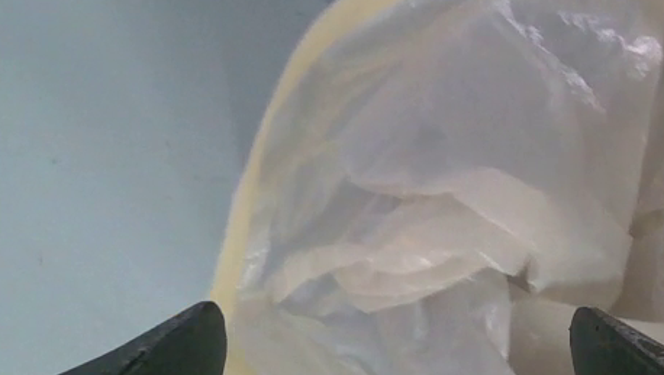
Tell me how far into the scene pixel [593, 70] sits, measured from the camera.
0.262 m
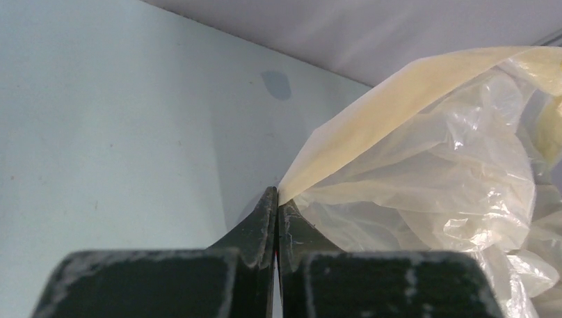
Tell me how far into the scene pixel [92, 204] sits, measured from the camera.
0.293 m
